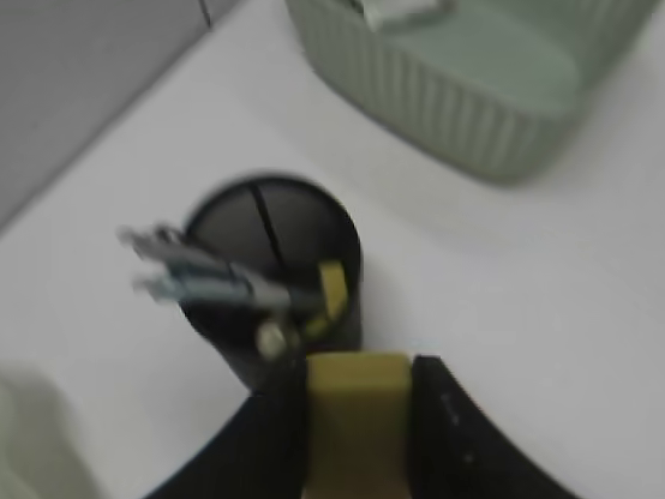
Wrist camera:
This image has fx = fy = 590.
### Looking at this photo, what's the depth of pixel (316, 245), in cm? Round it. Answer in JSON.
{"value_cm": 30}

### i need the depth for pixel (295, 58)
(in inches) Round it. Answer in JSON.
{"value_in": 18}

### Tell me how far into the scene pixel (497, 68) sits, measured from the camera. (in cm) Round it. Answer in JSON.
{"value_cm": 43}

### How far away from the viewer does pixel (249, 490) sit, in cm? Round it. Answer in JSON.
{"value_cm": 7}

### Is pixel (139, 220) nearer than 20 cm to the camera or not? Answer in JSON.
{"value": false}

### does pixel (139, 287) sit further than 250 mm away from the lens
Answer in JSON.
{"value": true}

